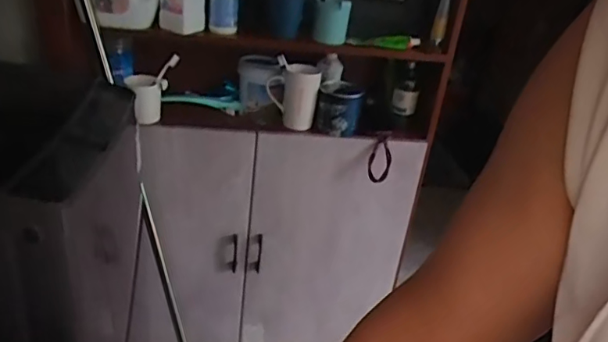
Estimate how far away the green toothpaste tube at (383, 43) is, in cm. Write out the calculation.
Edge pixels: (345, 42), (420, 42)
Physical span ~ 17.7 cm
Span in the image = 420 - 345 = 75 px
Focal length ~ 540 px
Distance = focal length * physical span / span in the image = 540 * 17.7 / 75 = 127.4 cm
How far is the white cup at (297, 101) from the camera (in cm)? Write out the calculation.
Edge pixels: (294, 63), (294, 130)
Physical span ~ 16.8 cm
Span in the image = 130 - 63 = 67 px
Distance = focal length * physical span / span in the image = 540 * 16.8 / 67 = 135.4 cm
